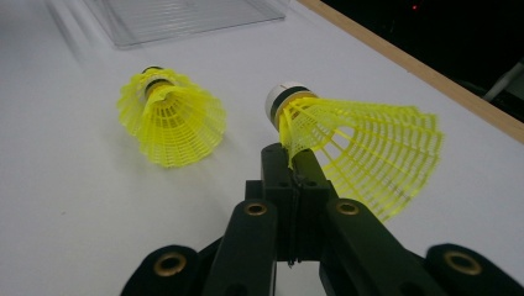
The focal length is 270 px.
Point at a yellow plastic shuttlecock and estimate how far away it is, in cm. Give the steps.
Pixel: (172, 112)
Opposite edges: (141, 148), (197, 85)
Size in the image = √((197 − 141)² + (148 − 85)²) = 84 px
Actual size ≈ 6.4 cm
Distance from the camera = focal length × actual size / size in the image = 270 × 6.4 / 84 = 20.6 cm
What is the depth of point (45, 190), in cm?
17.8
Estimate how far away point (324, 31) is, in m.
0.408
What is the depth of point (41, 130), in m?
0.208
